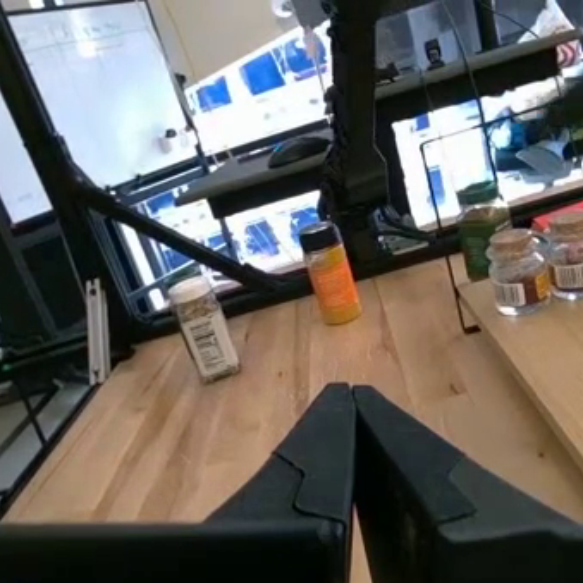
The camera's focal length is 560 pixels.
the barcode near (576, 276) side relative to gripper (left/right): right
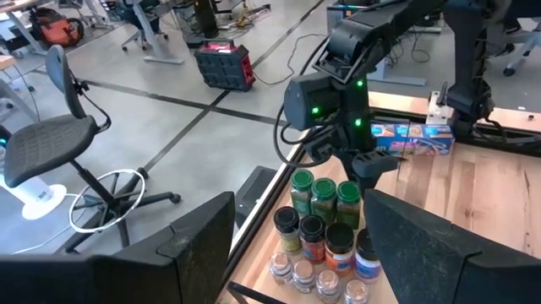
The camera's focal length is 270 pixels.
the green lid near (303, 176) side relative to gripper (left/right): right
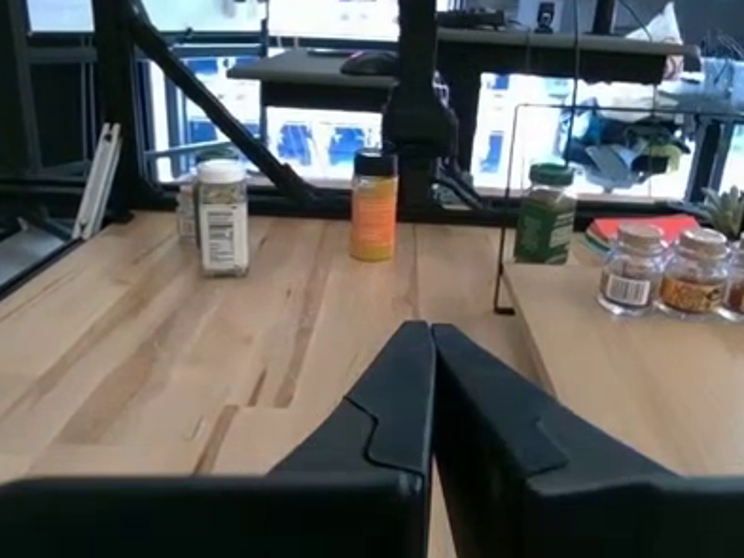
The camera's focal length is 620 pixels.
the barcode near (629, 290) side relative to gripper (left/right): right
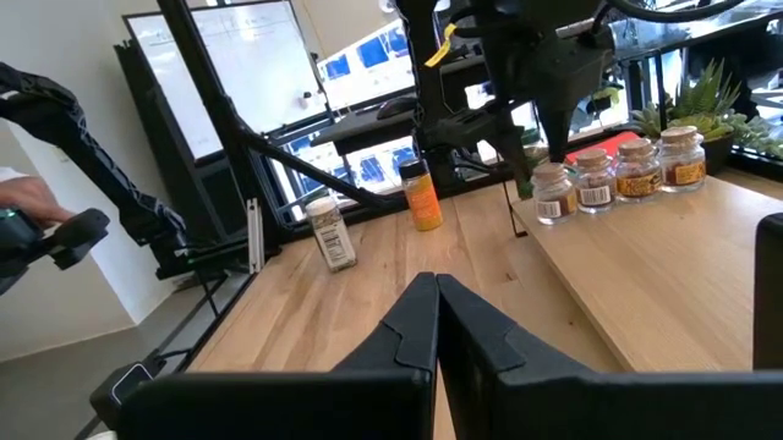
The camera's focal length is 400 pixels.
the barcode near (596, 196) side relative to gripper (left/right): right
